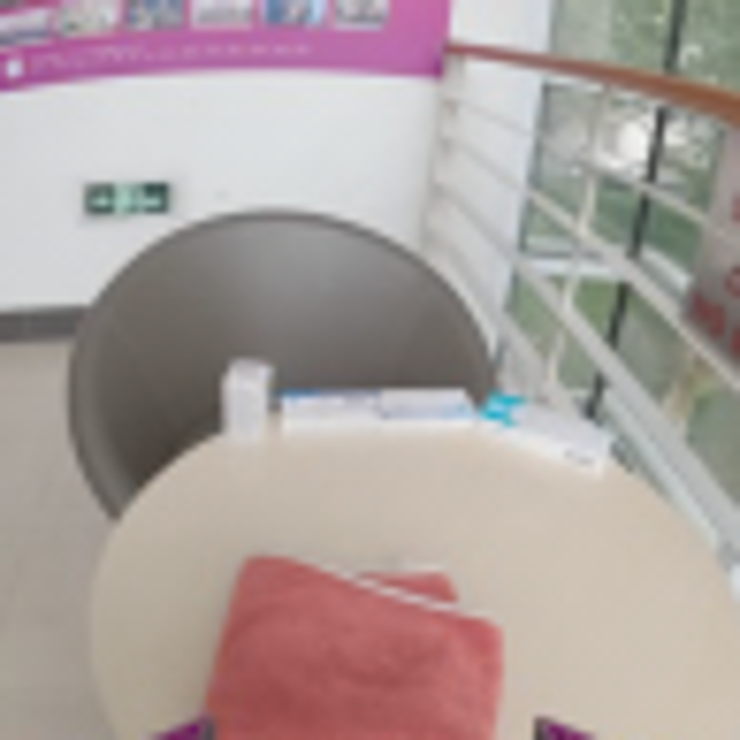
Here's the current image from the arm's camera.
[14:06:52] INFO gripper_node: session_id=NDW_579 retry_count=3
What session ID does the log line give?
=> The session ID in the log line is NDW_579.
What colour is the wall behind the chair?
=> White
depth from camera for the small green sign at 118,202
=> 7.7 feet.
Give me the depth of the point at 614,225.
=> 9.5 feet.
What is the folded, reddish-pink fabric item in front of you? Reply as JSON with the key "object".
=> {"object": "towel"}
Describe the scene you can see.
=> A round beige table holds a folded cloth and a few mostly white boxes along its far edge. Behind it are a rounded grey chair and a wall with a small sign and part of a purple poster. On the right, a railing runs alongside large windows with greenery outside.
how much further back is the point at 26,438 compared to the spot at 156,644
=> 4.8 feet.
